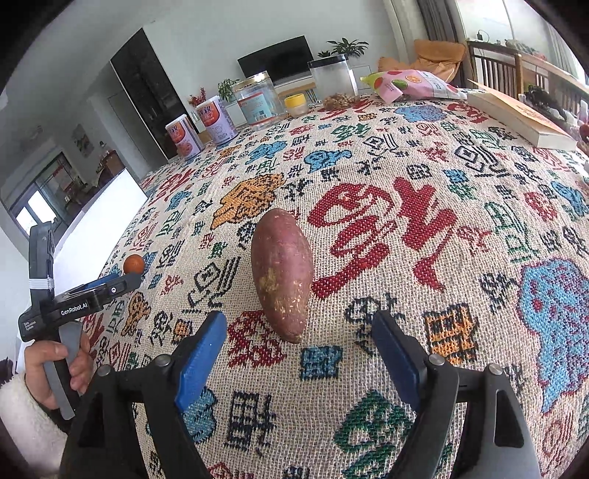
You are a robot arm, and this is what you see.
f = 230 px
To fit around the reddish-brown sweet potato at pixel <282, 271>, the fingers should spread 38 mm.
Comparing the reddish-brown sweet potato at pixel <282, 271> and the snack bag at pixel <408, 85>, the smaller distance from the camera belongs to the reddish-brown sweet potato.
